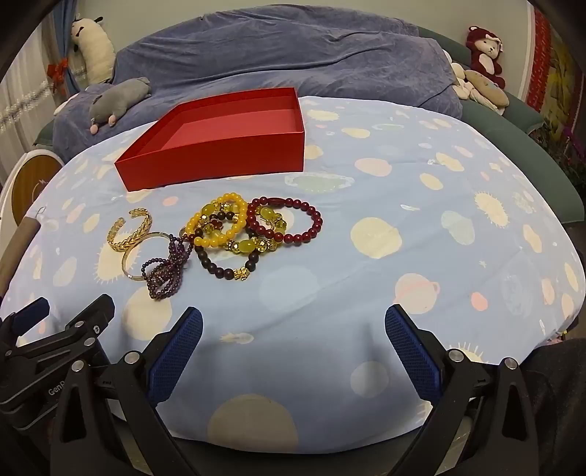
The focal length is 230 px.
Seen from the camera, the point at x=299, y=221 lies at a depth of 20.2cm.
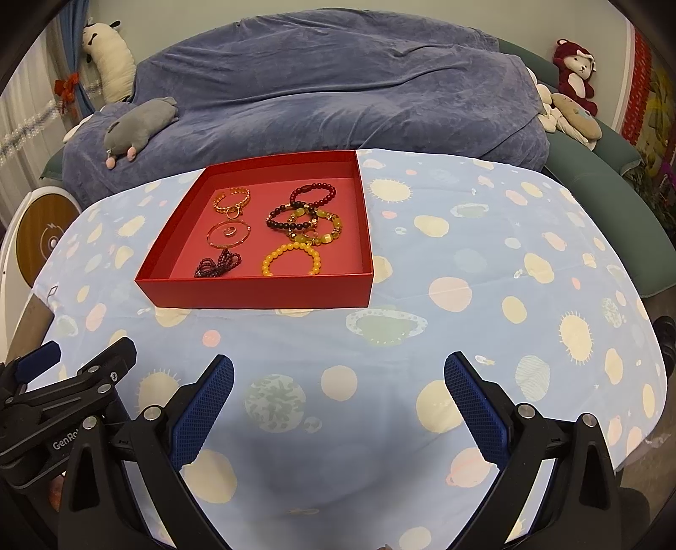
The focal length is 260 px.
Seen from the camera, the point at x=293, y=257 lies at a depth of 28.7cm.
